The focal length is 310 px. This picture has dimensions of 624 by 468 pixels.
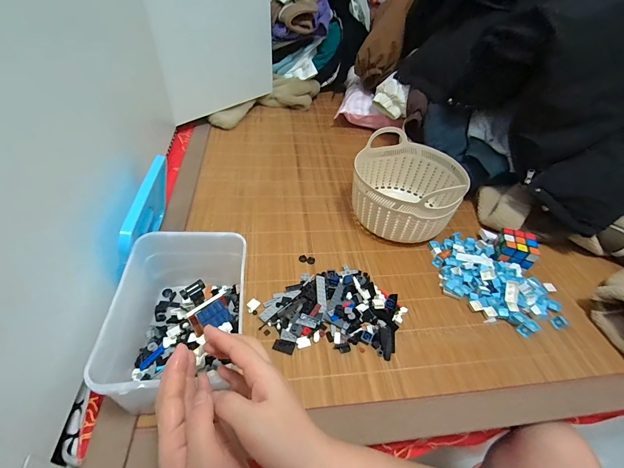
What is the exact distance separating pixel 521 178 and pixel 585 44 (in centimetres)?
26.4

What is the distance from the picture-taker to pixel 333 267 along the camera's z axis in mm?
590

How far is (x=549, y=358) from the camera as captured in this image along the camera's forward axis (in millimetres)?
490

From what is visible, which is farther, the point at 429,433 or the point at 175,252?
the point at 175,252

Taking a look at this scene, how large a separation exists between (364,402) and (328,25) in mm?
1065

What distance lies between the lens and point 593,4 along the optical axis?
1.732 feet

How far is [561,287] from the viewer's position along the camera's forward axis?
1.970 ft

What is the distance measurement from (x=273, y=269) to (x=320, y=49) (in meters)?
0.841

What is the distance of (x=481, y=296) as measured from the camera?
1.804 ft

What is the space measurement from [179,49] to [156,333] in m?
0.667

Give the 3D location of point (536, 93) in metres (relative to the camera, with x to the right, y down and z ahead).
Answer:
(0.432, -0.270, 0.585)

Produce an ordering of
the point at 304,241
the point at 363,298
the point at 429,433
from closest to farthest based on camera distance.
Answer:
the point at 429,433, the point at 363,298, the point at 304,241

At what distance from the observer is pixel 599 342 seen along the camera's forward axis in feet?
1.672

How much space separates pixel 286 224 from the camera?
2.169 ft

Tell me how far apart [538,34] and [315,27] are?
0.643 metres

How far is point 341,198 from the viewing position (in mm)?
736

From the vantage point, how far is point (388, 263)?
608 mm

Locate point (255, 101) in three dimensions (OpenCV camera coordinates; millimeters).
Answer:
(-190, -444, 1045)

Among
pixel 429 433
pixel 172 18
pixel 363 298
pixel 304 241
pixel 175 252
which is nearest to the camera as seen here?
pixel 429 433

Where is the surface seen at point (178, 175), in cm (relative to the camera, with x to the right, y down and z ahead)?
(-32.0, -14.1, 75.4)

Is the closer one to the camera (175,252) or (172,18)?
(175,252)

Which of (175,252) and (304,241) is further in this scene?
(304,241)

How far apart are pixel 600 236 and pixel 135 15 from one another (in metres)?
1.080
